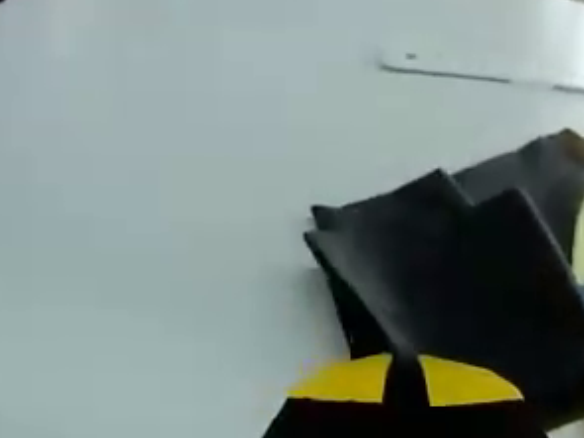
Query: What is the distance between the spot at pixel (228, 409) and the white table @ (48, 224), measured point to point?
a. 143 mm
b. 290 mm
c. 71 mm
Result: a
Query: What is the distance between the spot at pixel (183, 50) and the spot at pixel (466, 300), measured point to point?
a. 53 mm
b. 344 mm
c. 184 mm
d. 98 mm
Result: b
Query: What is the distance between the spot at pixel (385, 226) and the spot at pixel (377, 44), measured point to point?
a. 152 mm
b. 272 mm
Result: b
Query: What is the distance between the spot at pixel (426, 115) and the spot at pixel (200, 244), measured point to point?
a. 815 mm
b. 310 mm
c. 503 mm
d. 191 mm
Result: d
